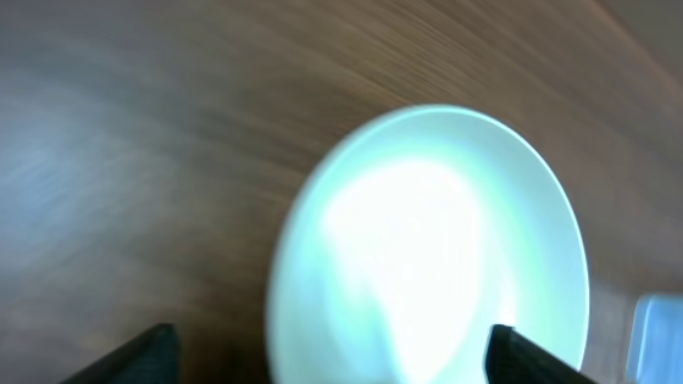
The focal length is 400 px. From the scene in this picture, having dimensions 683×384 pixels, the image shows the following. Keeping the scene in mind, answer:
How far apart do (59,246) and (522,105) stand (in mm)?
309

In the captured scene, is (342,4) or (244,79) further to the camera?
(342,4)

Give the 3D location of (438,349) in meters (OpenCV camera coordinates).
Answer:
(0.062, 0.100, 0.249)

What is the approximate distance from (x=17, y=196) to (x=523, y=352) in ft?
0.672

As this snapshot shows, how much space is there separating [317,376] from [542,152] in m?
0.233

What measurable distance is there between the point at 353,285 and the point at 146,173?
126 mm

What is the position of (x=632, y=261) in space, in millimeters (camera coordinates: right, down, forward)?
(251, 60, 341)

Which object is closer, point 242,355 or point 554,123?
point 242,355

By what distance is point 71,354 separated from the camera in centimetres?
17.4

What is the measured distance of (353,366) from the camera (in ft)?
0.733

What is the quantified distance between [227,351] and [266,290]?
36 mm

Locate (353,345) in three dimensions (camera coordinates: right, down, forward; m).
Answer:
(0.007, 0.088, 0.225)

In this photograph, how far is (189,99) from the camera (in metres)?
0.206

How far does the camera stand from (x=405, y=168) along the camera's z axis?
0.242 metres

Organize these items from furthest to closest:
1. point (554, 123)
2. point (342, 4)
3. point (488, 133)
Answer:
point (554, 123) → point (342, 4) → point (488, 133)

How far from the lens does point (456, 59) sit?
0.922 ft

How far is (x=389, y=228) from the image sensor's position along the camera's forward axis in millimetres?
241

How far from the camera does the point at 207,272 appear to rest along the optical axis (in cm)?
20.1

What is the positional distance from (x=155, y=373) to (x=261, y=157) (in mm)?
148

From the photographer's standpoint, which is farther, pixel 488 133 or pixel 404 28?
pixel 404 28

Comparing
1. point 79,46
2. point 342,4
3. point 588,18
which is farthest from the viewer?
point 588,18

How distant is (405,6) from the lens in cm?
26.7

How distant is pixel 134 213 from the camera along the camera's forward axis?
0.625 feet
